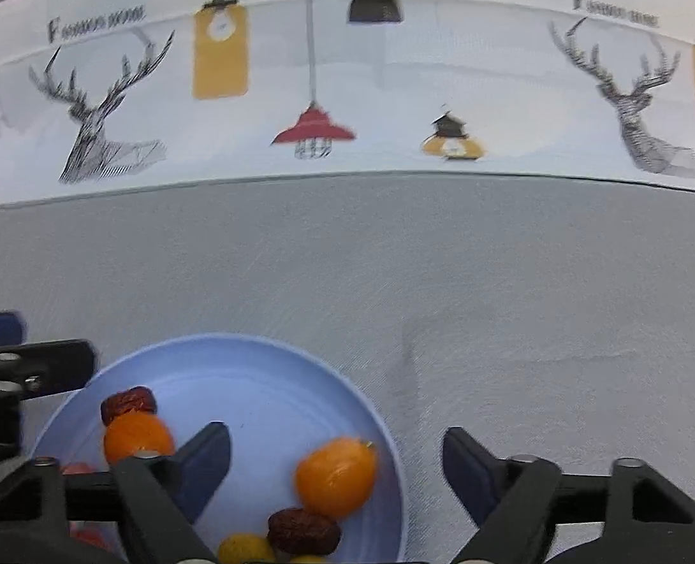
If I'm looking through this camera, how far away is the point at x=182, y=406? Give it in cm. It's 25 cm away.
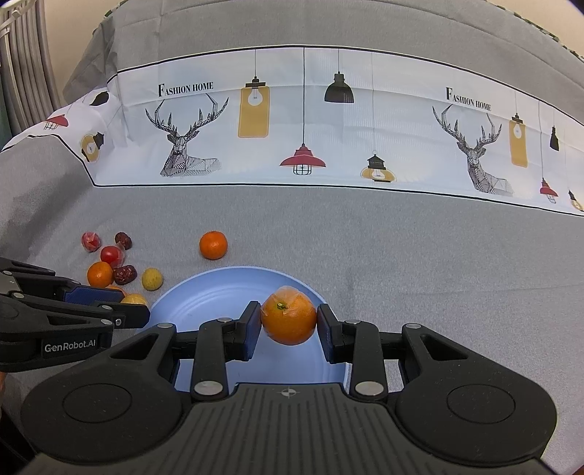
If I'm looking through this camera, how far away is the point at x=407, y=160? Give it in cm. It's 48 cm away.
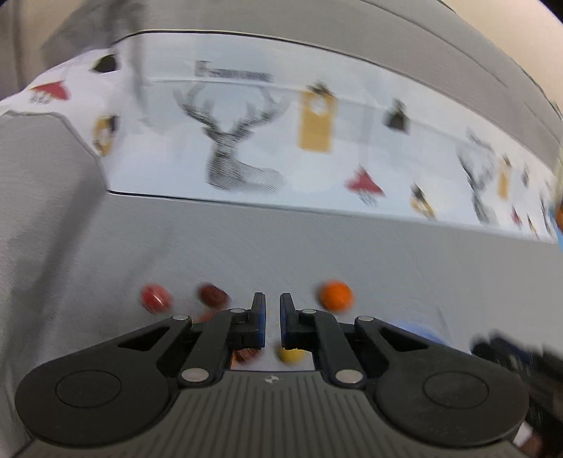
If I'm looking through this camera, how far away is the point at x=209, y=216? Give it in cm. It's 35 cm away.
